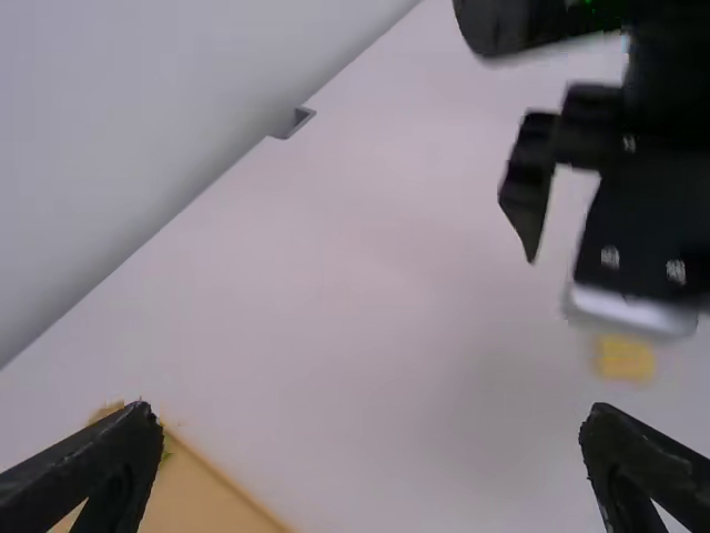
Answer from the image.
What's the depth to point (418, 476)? Somewhere near 30.1 cm.
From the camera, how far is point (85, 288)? 45.7 cm or so.
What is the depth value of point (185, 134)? Depth: 48.3 cm.
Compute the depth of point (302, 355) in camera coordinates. Somewhere near 36.6 cm.
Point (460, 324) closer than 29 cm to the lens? no
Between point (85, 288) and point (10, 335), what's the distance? Around 7.7 cm, point to point.
